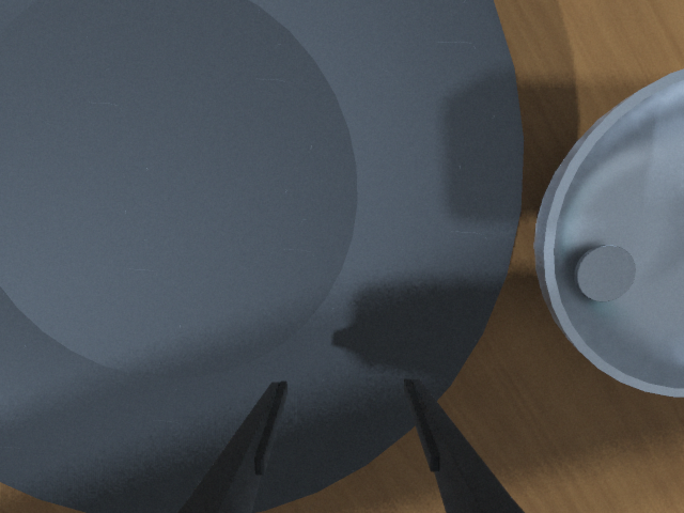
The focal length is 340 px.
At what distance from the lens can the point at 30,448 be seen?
0.138 metres

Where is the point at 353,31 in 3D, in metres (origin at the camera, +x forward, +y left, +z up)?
(0.118, -0.004, 0.077)

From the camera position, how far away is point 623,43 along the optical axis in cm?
12.5

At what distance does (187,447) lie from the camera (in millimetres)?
140

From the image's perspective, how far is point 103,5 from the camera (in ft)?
0.398

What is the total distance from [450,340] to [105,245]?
0.138m

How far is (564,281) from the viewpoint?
132 mm

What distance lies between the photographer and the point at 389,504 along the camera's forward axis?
15.6 centimetres

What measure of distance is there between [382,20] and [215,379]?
0.487ft

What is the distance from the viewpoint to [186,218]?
13.3 cm

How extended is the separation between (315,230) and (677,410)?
173 mm

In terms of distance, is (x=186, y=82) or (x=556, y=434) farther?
(x=556, y=434)

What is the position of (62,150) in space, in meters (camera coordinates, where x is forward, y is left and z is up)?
(0.129, 0.105, 0.040)

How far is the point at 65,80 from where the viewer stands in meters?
0.125

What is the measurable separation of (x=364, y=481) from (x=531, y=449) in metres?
0.075

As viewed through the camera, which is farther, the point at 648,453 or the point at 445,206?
the point at 648,453
